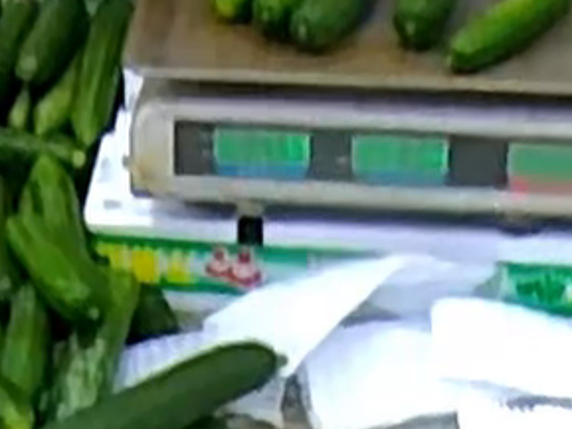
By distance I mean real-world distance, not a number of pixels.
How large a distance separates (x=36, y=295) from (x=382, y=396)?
0.207 m

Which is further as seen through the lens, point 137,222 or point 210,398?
point 137,222

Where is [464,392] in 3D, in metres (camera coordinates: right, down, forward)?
(0.104, 0.104, 0.837)

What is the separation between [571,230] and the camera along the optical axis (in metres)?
0.875

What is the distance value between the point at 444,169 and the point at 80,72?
0.324 metres

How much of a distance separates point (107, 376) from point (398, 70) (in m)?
0.240

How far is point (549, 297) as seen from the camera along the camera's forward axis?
90.7 centimetres

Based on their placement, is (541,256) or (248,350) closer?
(248,350)

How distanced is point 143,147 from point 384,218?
0.154 metres

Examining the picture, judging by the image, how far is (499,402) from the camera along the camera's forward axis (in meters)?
0.833

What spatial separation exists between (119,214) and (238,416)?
15.3 cm

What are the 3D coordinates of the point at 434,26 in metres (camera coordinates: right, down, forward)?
(0.088, -0.111, 0.848)

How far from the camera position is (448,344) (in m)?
0.858

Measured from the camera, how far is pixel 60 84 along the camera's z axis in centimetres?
104.3

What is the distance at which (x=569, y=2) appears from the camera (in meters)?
0.904

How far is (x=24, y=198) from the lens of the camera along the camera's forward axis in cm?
91.3

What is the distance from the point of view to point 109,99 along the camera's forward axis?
1014mm

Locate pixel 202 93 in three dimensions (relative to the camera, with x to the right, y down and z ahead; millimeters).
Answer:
(-48, -70, 838)

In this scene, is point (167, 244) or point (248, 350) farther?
point (167, 244)

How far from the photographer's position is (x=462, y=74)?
0.835 meters

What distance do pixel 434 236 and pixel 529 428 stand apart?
13.0 cm
